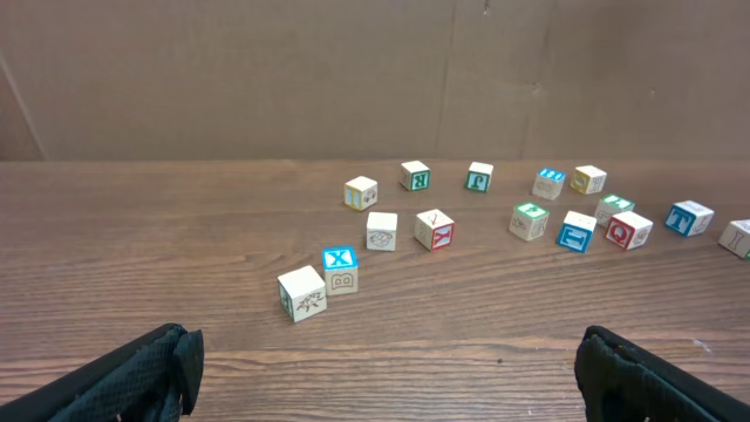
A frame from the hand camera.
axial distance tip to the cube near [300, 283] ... 186 millimetres.
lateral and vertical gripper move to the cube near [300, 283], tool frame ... Left 62 millimetres, down 119 millimetres.
